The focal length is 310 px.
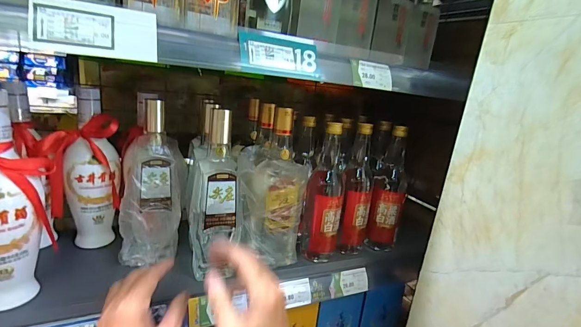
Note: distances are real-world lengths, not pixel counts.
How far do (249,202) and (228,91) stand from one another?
371 millimetres

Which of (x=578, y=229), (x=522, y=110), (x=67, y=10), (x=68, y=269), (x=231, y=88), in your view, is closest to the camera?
(x=67, y=10)

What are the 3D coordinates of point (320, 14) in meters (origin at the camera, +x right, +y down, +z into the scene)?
(0.045, -0.220, 0.462)

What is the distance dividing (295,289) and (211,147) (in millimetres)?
264

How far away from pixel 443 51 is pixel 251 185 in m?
0.516

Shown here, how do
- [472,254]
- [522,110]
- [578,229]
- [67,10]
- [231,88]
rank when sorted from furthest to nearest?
1. [231,88]
2. [472,254]
3. [522,110]
4. [578,229]
5. [67,10]

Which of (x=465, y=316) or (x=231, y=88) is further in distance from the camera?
(x=231, y=88)

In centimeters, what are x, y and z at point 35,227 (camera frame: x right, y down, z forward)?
(-31.1, 7.8, 38.0)

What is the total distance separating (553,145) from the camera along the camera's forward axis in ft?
1.149

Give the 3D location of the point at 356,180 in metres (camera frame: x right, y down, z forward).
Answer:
(0.122, 0.032, 0.573)

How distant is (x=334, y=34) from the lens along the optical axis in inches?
18.69

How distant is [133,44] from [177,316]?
29.0 cm

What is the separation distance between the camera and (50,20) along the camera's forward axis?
0.287m

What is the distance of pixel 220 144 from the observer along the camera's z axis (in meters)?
0.449

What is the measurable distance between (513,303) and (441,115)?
17.71 inches

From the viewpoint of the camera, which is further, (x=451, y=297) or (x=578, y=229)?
(x=451, y=297)

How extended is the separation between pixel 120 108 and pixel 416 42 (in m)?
0.607

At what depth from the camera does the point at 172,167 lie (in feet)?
1.586

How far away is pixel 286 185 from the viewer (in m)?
0.481

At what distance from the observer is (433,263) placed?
0.505m

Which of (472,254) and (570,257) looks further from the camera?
(472,254)

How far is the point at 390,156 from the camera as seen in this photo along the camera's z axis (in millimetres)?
601

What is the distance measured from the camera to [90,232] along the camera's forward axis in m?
0.515
